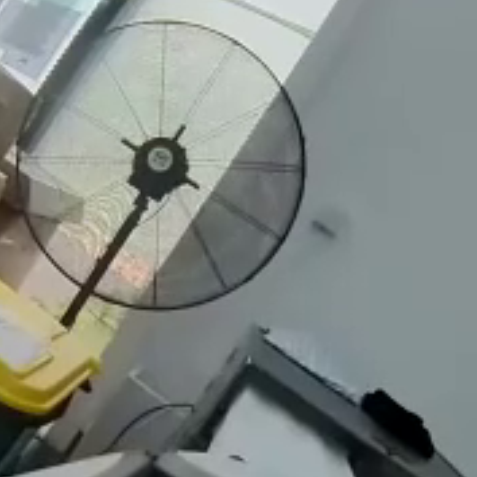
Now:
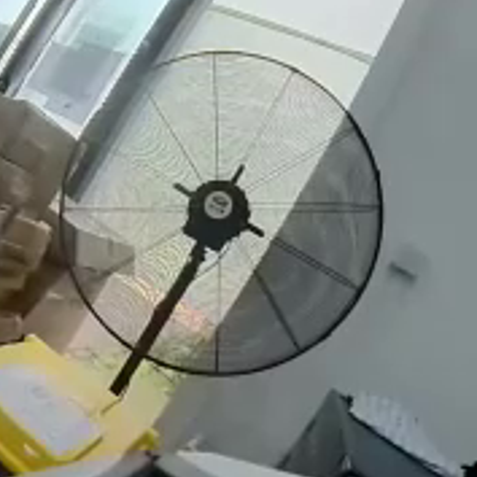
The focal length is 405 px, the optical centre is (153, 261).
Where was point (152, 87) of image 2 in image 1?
[105, 49]
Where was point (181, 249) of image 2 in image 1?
[126, 198]
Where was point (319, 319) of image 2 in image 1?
[245, 264]
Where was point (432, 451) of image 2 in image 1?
[336, 374]
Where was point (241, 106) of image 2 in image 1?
[187, 69]
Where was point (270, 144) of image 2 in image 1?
[212, 106]
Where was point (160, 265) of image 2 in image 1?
[105, 212]
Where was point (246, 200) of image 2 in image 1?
[185, 156]
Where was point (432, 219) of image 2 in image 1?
[354, 184]
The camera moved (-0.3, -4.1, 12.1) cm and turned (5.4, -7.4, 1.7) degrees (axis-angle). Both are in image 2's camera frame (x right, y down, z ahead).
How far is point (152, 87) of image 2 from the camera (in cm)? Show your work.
Same point in image 1: (105, 49)
Lens distortion: too large to triangulate
Depth ≈ 99.4 cm
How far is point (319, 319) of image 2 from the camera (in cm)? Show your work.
Same point in image 1: (245, 264)
Lens distortion: too large to triangulate
Depth ≈ 91.8 cm
